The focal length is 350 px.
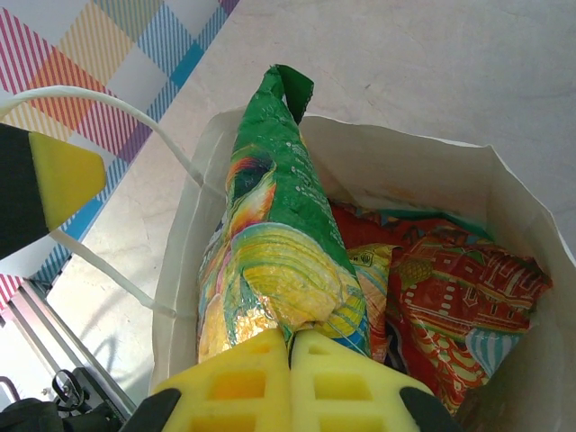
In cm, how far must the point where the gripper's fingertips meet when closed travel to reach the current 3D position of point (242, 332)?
1.3

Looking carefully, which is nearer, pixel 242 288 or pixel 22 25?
pixel 242 288

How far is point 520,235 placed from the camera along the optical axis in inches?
6.20

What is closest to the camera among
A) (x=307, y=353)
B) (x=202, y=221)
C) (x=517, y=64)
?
(x=307, y=353)

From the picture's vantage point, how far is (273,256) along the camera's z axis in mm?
94

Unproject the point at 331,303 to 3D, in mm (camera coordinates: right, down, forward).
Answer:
(13, 23, 94)

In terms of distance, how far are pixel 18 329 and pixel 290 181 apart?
2.183 ft

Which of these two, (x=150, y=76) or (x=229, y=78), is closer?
(x=229, y=78)

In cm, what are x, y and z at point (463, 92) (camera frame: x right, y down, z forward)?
(21.4, -15.0, 41.9)

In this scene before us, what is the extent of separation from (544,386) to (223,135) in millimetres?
201

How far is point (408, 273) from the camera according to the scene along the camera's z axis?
0.635 ft

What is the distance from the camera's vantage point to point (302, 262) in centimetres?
9.6

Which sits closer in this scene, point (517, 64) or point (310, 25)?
point (517, 64)

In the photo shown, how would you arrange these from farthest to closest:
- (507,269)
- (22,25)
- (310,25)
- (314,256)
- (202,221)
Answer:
(310,25) → (22,25) → (202,221) → (507,269) → (314,256)

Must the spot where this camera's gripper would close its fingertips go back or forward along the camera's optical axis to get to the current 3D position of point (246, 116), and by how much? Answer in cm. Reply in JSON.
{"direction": "forward", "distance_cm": 4.4}

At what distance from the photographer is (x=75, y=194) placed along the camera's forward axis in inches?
5.33

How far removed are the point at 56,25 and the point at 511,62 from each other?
0.592 meters

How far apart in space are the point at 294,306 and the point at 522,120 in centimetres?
41.4

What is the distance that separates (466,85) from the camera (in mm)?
420

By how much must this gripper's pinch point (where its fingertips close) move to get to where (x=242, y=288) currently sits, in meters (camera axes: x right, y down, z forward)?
(-0.013, -0.016, 0.002)

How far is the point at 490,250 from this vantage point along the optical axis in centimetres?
17.1

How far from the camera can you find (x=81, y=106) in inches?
21.89

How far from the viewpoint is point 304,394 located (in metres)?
0.062

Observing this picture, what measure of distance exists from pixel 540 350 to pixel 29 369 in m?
0.658

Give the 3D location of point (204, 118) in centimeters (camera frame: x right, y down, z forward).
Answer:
(-12.7, -15.9, 56.8)

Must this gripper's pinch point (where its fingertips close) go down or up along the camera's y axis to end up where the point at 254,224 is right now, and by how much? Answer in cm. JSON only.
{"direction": "up", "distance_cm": 3.3}

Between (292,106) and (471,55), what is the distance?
38.8 cm
